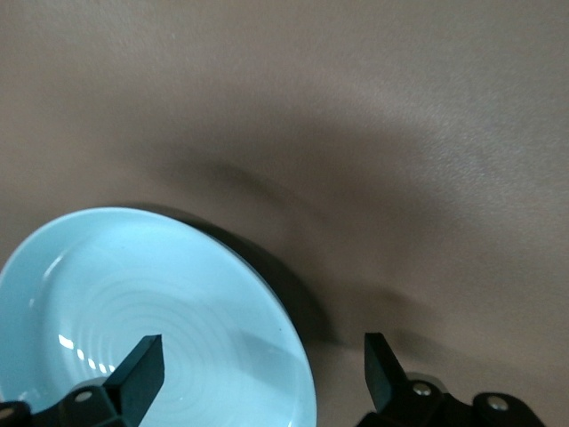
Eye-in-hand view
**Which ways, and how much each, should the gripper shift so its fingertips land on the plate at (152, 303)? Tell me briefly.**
0.060 m left, 0.011 m up and 0.019 m forward to reach the plate at (152, 303).

